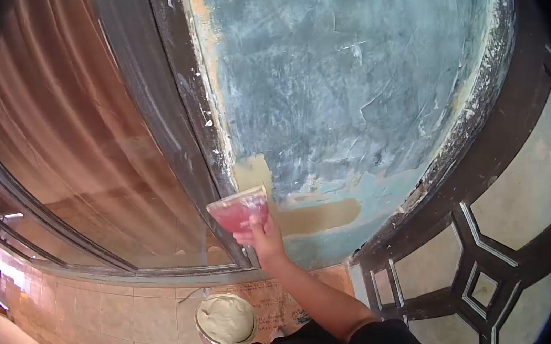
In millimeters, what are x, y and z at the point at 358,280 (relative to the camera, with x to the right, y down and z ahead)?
(577, 716, 1213)

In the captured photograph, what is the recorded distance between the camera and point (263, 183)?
44.1 centimetres

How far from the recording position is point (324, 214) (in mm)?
637

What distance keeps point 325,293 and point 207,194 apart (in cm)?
33.2

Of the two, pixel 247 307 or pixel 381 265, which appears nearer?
pixel 247 307

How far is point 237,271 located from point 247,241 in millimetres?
690

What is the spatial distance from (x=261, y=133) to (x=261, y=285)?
1.275 m

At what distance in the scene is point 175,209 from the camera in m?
1.019

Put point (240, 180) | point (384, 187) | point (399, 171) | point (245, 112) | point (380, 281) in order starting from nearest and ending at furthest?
point (245, 112) → point (240, 180) → point (399, 171) → point (384, 187) → point (380, 281)

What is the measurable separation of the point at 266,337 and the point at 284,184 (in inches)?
44.39

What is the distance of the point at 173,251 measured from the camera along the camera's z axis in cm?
134.1

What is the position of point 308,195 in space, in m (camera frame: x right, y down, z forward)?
(0.081, 0.056, 0.515)

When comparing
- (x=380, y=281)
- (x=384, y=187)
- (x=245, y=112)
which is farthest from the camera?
(x=380, y=281)

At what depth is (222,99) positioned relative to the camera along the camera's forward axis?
0.277 meters

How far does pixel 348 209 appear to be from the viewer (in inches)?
25.21

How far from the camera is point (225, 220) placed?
1.420 ft

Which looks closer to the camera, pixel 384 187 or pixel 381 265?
pixel 384 187

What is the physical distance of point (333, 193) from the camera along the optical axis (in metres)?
0.534

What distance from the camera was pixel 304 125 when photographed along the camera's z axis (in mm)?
344

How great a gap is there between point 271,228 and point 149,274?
954mm

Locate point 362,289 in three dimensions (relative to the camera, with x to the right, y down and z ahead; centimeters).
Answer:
(60.6, 78.3, 118.6)

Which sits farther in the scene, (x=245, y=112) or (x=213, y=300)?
(x=213, y=300)

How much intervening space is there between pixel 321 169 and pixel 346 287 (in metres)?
1.243
